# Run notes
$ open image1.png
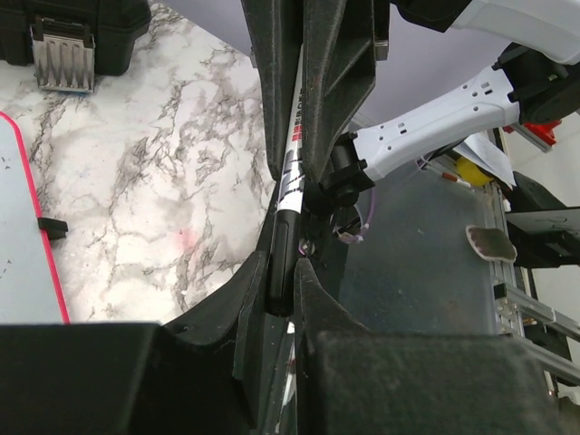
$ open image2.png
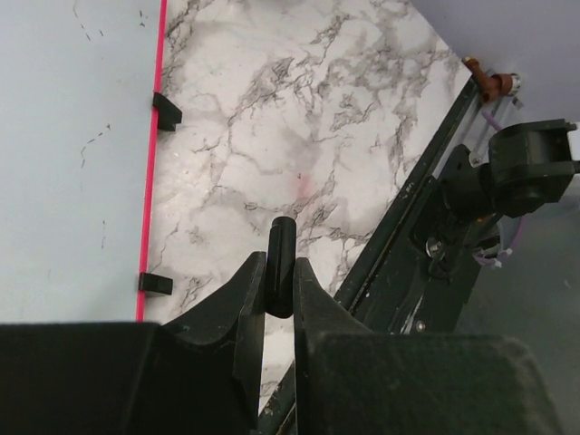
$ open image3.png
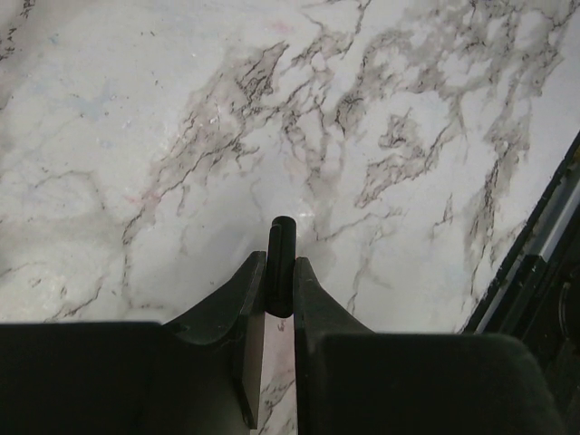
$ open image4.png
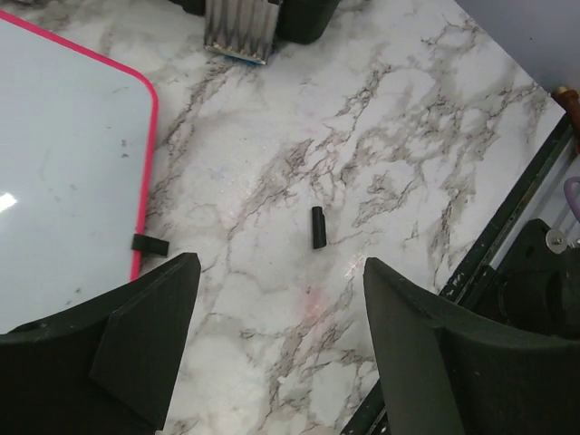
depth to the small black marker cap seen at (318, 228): 0.35 m
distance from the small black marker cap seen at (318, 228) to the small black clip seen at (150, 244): 0.15 m
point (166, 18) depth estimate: 0.36 m
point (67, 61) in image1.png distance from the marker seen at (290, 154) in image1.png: 0.45 m
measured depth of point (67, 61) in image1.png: 0.45 m
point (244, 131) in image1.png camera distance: 0.61 m
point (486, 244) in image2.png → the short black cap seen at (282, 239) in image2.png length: 0.44 m
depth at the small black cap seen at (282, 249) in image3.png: 0.14 m
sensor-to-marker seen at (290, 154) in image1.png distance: 0.15 m
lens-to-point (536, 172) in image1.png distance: 2.49 m
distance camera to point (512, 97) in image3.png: 0.26 m
